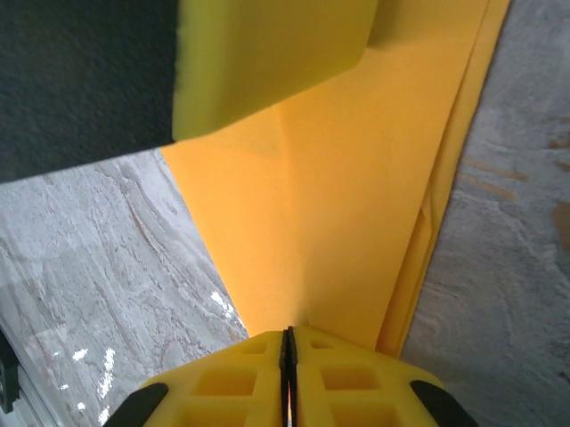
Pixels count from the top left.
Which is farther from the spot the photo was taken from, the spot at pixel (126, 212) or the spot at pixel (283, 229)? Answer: the spot at pixel (126, 212)
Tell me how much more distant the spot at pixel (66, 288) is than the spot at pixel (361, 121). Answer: 124mm
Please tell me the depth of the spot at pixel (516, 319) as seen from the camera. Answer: 63mm
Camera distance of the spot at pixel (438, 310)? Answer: 71mm
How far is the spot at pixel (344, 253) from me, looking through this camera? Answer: 81mm
